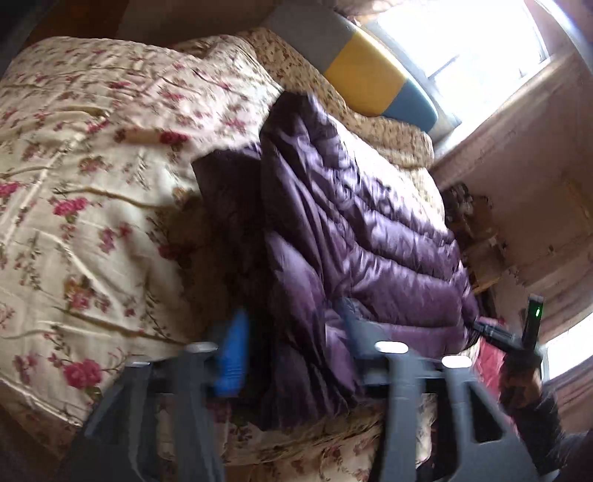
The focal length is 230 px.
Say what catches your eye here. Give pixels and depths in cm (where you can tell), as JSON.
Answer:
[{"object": "yellow panel", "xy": [365, 74], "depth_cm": 83.1}, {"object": "bright window", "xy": [463, 55]}, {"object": "jacket", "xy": [370, 237]}]

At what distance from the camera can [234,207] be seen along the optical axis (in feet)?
0.469

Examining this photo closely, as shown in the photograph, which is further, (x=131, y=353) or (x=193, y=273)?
(x=193, y=273)

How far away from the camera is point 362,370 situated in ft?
0.232

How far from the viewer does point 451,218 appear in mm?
1649

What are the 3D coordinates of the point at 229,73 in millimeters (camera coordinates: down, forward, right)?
(-318, 313, -123)

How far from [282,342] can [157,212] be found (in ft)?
0.454

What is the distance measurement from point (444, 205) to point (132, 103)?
212.4 centimetres

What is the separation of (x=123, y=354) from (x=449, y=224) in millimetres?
2074

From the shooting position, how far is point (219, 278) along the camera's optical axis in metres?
0.167

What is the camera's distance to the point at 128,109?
0.173 m

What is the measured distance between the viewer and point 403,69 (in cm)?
82.4

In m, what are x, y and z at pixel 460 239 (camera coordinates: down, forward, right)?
(-0.077, 1.668, 1.462)

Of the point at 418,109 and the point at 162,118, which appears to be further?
the point at 418,109

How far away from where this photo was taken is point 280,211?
12.3cm

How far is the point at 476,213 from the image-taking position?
1.736 metres

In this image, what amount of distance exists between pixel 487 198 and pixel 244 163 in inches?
102.62

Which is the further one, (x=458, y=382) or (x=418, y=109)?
(x=418, y=109)
